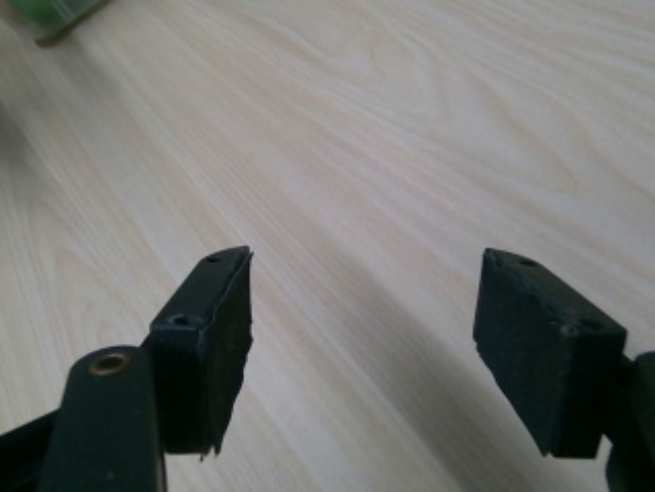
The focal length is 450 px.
<question>Which would the camera see as farther away: the surface at (56, 44) or the surface at (422, 447)? Answer in JSON.</question>
<answer>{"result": "surface at (56, 44)"}</answer>
<question>Check whether the distance from the camera to the surface at (516, 206) exceeds 0.3 metres. Answer in JSON.</question>
<answer>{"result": false}</answer>
<question>What is the depth value of the surface at (136, 324) in metres? Answer in JSON.</question>
<answer>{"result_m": 0.180}</answer>
<question>What's the distance to the surface at (132, 324) from the camera position in metres? Answer in JSON.</question>
<answer>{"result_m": 0.180}</answer>
<question>what's the real distance the surface at (312, 277) to the surface at (183, 247)
[metres] Answer in JSON.</question>
<answer>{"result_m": 0.062}</answer>
<question>Say the depth of the surface at (183, 247). [metres] Answer in JSON.</question>
<answer>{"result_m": 0.191}</answer>
